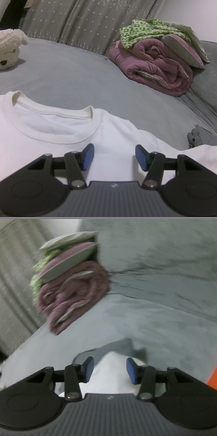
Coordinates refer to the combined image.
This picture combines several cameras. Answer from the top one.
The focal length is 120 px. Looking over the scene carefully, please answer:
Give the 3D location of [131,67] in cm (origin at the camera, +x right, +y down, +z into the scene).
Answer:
(11.8, -22.4, 63.7)

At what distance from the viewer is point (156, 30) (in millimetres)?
626

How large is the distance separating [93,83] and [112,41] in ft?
6.033

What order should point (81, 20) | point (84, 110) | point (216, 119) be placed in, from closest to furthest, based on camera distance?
point (84, 110), point (216, 119), point (81, 20)

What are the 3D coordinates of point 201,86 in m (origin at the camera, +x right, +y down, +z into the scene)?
(0.617, -0.160, 0.662)

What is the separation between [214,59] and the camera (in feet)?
2.083

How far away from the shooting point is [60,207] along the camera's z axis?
0.038m

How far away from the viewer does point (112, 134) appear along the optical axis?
17.9cm

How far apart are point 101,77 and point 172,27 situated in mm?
645

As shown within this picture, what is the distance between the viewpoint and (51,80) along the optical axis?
28.2 cm

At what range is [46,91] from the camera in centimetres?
23.0

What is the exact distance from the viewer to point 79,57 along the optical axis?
0.670m

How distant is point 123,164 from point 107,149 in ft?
0.094

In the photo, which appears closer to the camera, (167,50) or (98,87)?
(98,87)

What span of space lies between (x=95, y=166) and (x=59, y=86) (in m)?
0.206

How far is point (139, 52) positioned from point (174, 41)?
0.223 meters

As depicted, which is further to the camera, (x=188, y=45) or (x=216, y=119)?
(x=188, y=45)

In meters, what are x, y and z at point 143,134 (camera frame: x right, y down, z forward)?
(0.059, 0.043, 0.205)

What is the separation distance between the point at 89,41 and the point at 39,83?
1902 millimetres

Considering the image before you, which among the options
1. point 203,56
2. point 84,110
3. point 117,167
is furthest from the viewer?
point 203,56

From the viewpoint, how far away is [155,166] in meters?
0.074

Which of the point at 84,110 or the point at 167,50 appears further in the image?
the point at 167,50

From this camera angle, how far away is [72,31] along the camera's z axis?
167.0 cm
